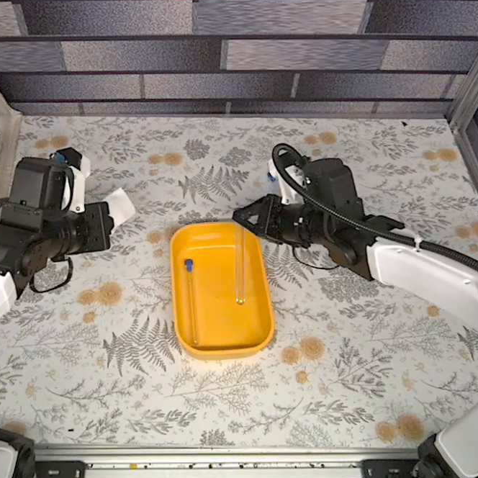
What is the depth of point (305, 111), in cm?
127.3
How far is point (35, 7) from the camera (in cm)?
105.2
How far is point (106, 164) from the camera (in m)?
1.15
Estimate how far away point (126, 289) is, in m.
0.96
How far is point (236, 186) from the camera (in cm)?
111.0
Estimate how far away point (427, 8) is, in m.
1.06
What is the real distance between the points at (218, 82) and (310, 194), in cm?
53.8
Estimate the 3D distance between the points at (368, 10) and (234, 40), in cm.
28.0
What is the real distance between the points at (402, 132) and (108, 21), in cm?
71.3
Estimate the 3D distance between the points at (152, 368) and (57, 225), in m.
0.35
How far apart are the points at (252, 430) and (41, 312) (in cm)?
40.9
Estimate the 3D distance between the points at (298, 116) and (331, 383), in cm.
62.0
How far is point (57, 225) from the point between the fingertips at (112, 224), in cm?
16.3
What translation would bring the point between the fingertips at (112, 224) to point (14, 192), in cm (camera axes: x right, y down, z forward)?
-8.7, -6.1, -20.7
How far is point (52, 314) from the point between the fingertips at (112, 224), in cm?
24.5
